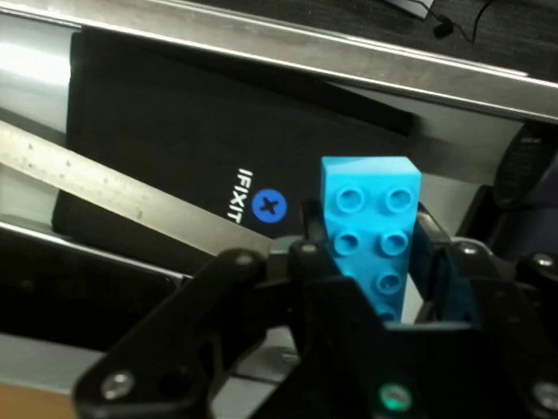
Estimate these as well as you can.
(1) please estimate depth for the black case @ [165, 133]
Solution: 27.6 cm
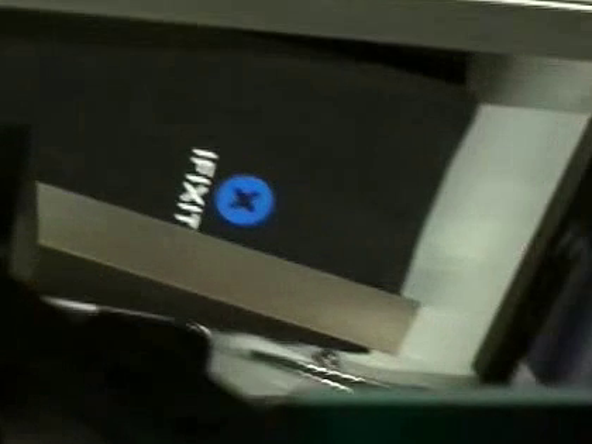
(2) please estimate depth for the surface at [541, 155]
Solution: 43.1 cm
